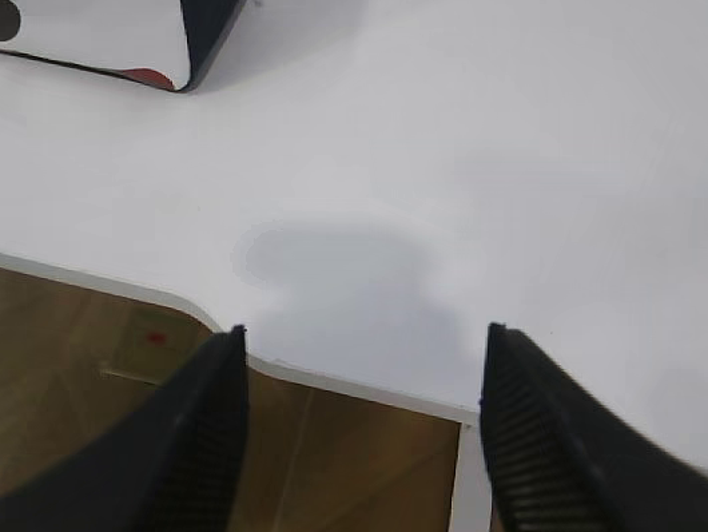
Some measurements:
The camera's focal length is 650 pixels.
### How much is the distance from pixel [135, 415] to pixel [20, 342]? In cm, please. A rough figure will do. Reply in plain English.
They're about 124 centimetres apart.

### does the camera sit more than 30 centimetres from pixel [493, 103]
Yes

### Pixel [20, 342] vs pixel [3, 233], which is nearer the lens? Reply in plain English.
Pixel [3, 233] is nearer.

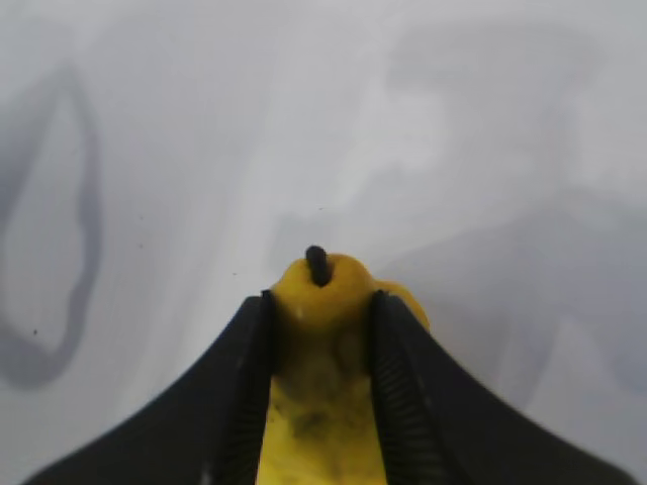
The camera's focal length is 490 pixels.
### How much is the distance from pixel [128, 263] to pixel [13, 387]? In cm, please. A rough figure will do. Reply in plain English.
They're about 8 centimetres apart.

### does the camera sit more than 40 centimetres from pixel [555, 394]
No

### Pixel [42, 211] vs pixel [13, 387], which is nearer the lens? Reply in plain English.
Pixel [13, 387] is nearer.

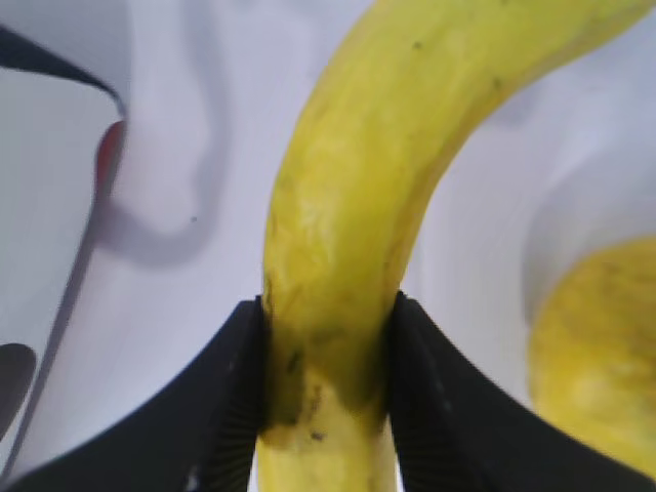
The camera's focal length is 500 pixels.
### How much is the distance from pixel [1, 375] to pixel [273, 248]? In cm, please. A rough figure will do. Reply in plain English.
They're about 13 centimetres apart.

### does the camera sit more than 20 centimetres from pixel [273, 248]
No

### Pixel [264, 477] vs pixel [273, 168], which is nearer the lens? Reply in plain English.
Pixel [264, 477] is nearer.

